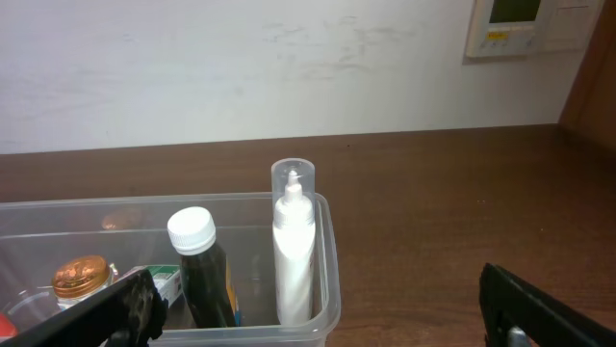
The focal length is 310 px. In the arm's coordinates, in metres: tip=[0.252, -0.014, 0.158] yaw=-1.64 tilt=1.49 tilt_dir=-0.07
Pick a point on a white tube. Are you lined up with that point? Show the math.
White tube: at (293, 245)
Going straight down, the gripper lands: below the picture
Offset right in the picture ≈ -0.010 m
Offset up in the picture ≈ 0.093 m
Picture right, in the arm's axes = (cos(yaw), sin(yaw)) = (cos(-1.64), sin(-1.64)) = (-0.069, -0.998)
Picture up, in the arm's axes = (-sin(yaw), cos(yaw)) = (0.998, -0.069)
Move = offset right × picture right + offset up × picture up = -0.010 × (-0.069, -0.998) + 0.093 × (0.998, -0.069) = (0.094, 0.004) m
New position = tip + move = (0.252, -0.014) + (0.094, 0.004) = (0.346, -0.010) m
Distance to move = √(0.094² + 0.004²) = 0.094 m
Lined up (within 0.02 m)? 0.094 ≥ 0.02, so no
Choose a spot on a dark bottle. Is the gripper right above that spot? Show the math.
Dark bottle: at (200, 265)
Going straight down, the gripper lands: below the picture
Offset right in the picture ≈ -0.070 m
Offset up in the picture ≈ 0.079 m
Picture right, in the arm's axes = (cos(yaw), sin(yaw)) = (cos(-1.64), sin(-1.64)) = (-0.069, -0.998)
Picture up, in the arm's axes = (-sin(yaw), cos(yaw)) = (0.998, -0.069)
Move = offset right × picture right + offset up × picture up = -0.070 × (-0.069, -0.998) + 0.079 × (0.998, -0.069) = (0.084, 0.064) m
New position = tip + move = (0.252, -0.014) + (0.084, 0.064) = (0.336, 0.050) m
Distance to move = √(0.084² + 0.064²) = 0.106 m
Lined up (within 0.02 m)? 0.106 ≥ 0.02, so no
